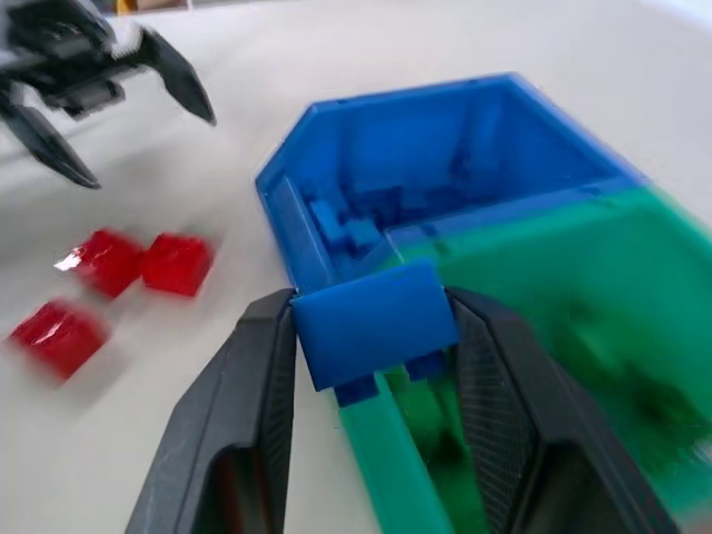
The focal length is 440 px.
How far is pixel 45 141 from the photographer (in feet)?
0.76

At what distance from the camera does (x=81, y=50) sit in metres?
0.25

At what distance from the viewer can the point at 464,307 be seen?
3.48 inches

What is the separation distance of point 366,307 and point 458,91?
217 millimetres

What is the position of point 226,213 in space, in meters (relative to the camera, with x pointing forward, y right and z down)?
(0.302, -0.085, -0.036)

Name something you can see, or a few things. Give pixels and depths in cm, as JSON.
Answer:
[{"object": "blue block", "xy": [375, 323], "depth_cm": 9.2}]

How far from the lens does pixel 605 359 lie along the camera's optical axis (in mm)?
205

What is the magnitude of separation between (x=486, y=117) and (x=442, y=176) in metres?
0.05

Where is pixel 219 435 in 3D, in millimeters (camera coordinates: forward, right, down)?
(60, -18, 23)

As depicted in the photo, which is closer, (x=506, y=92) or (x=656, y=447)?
(x=656, y=447)

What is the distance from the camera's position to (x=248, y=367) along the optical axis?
0.07 m

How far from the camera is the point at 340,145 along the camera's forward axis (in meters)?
0.27

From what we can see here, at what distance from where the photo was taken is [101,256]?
248mm

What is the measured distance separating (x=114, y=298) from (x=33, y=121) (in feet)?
0.34

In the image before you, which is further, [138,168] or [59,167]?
[138,168]

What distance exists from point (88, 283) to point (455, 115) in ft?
0.80

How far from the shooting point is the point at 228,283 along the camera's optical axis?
0.27 m

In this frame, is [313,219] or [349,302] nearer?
[349,302]
